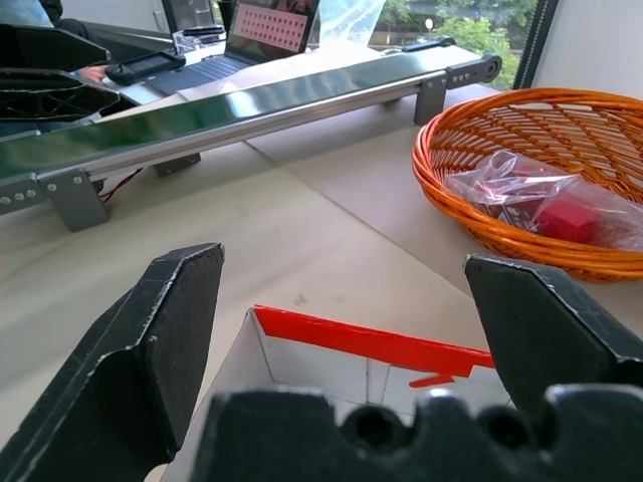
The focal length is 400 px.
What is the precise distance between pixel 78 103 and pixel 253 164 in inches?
8.06

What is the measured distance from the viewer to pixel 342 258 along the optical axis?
353 millimetres

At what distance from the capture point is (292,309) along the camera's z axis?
1.015 feet

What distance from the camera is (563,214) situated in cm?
28.3

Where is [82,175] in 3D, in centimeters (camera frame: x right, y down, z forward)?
(-20.7, -5.8, 34.8)

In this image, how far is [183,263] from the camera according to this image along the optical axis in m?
0.08

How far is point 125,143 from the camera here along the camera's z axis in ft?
1.21

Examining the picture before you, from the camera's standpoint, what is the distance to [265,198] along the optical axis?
1.403 feet

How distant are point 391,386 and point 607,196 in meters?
0.21

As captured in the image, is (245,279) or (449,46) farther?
(449,46)

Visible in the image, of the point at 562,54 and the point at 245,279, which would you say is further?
the point at 562,54

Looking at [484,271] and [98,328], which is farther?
[484,271]

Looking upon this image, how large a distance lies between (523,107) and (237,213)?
13.08 inches

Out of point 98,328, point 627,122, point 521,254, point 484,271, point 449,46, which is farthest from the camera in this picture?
point 449,46

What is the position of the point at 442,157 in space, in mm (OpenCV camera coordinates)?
(125, -84, 400)

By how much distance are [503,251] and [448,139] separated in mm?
141

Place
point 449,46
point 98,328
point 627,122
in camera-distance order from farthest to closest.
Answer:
point 449,46 → point 627,122 → point 98,328

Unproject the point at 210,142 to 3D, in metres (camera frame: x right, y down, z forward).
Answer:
(-0.106, -0.098, 0.393)

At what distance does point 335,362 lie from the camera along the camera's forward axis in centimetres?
21.7

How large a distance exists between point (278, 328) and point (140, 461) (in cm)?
14.9

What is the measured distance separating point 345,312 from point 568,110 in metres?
0.33

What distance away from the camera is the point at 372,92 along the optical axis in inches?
18.16

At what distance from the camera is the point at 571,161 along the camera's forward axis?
42.0 cm
